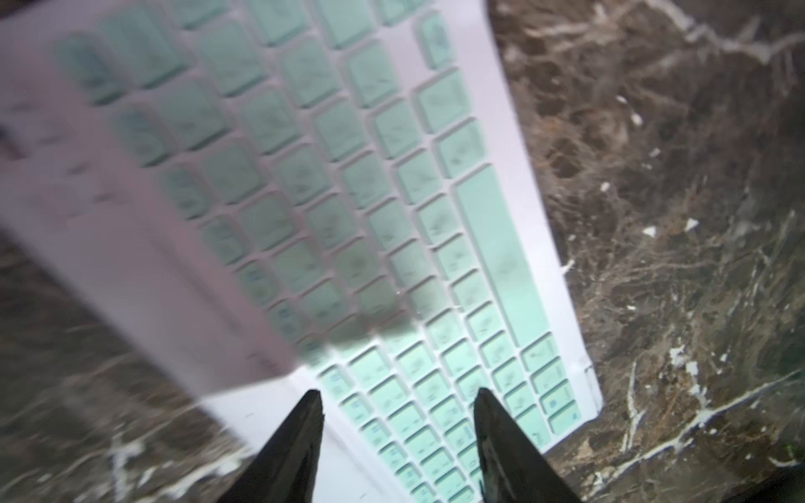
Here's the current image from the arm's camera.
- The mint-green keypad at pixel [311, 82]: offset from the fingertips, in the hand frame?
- left by 27 millimetres / up by 90 millimetres / forward by 42 millimetres
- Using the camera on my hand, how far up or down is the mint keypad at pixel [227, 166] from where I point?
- up by 68 millimetres
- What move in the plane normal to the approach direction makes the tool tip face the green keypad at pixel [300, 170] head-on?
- left by 33 millimetres / up by 65 millimetres
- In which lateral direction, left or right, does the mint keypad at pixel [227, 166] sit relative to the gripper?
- left
